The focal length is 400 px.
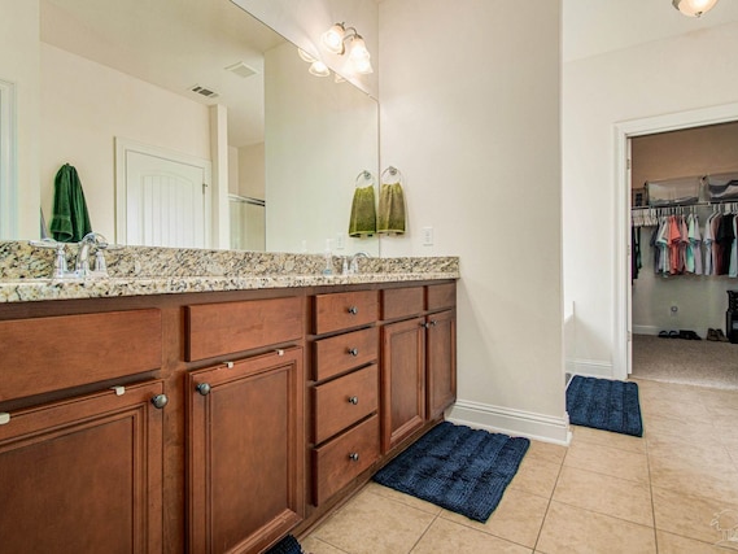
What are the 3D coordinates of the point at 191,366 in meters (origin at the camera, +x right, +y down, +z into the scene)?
(-0.41, 0.21, 0.91)

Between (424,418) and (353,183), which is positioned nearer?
(424,418)

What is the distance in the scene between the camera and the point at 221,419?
0.96 m

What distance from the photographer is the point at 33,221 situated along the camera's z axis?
107 centimetres

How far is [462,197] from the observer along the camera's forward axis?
2.24m

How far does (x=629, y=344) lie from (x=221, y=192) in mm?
3262

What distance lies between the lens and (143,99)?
4.38 ft

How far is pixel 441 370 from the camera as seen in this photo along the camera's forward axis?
2.08m

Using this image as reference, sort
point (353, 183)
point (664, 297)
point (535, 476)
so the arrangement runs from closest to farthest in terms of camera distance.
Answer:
point (535, 476) → point (353, 183) → point (664, 297)

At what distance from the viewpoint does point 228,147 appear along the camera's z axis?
1.63 meters

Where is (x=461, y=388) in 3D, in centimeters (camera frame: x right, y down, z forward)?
(52, 64, 227)

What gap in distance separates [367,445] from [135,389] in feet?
3.08

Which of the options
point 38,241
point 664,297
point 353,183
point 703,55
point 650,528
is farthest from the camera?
point 664,297

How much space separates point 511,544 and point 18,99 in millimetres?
1940

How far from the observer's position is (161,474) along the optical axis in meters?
0.85

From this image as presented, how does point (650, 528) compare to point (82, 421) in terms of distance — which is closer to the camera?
point (82, 421)

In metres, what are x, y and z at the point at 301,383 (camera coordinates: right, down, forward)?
(-0.20, 0.32, 1.19)

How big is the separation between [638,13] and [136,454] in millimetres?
3648

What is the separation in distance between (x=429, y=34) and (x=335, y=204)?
1.15m

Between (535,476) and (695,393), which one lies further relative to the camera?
(695,393)

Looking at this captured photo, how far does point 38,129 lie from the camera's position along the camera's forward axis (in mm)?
1097

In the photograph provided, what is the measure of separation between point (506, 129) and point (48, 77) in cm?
193

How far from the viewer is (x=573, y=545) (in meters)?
1.26
